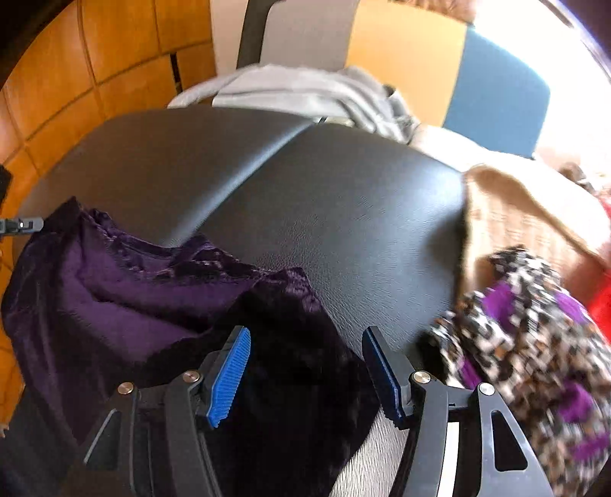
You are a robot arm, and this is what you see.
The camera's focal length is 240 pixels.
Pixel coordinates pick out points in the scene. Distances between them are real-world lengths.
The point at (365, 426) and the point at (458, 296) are 13.9 cm apart.
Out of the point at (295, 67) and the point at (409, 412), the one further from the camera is the point at (295, 67).
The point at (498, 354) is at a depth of 11.3 cm.
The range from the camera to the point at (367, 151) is 29.3 cm.
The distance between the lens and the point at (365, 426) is 13.1 cm.
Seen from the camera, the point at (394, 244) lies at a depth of 21.0 cm.
